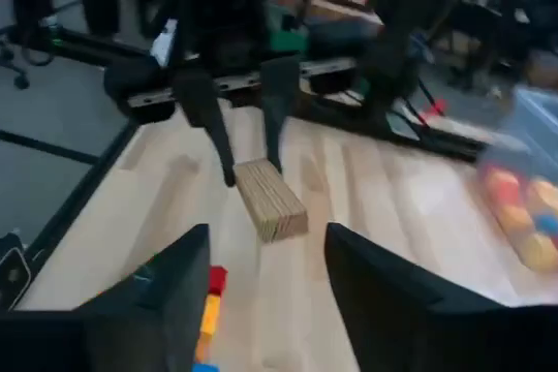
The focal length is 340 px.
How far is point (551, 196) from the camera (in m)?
0.433
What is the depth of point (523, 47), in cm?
353.1
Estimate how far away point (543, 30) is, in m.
3.428
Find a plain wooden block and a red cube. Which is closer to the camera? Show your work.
Plain wooden block: at (276, 208), depth ~ 17.3 cm
Red cube: at (218, 272), depth ~ 28.5 cm
Compare the depths: 17.3 < 28.5
Closer to the camera: plain wooden block
